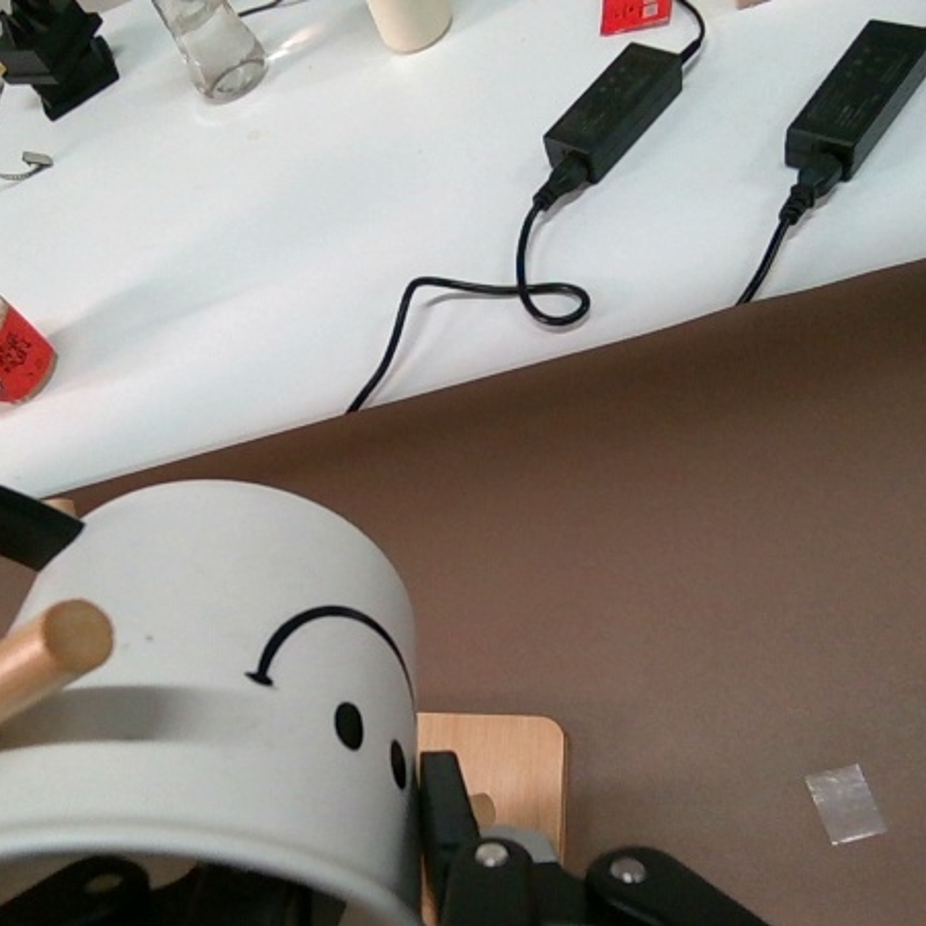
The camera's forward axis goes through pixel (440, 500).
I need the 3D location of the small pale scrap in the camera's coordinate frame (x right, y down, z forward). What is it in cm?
(17.9, 13.1, 35.3)
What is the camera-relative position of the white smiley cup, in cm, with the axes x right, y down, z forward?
(-2.9, 3.4, 11.3)
